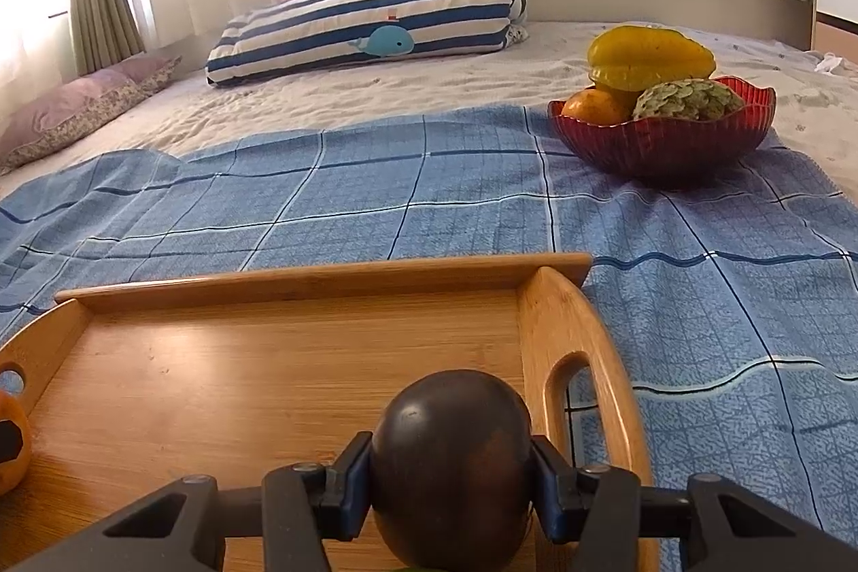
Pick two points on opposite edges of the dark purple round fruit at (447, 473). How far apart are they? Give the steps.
True size ≈ 3.9 cm
Endpoints: (370, 473), (533, 473)
Size in the image = 533 − 370 = 163 px
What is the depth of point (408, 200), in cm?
39.9
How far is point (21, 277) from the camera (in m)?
0.38
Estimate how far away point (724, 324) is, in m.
0.25
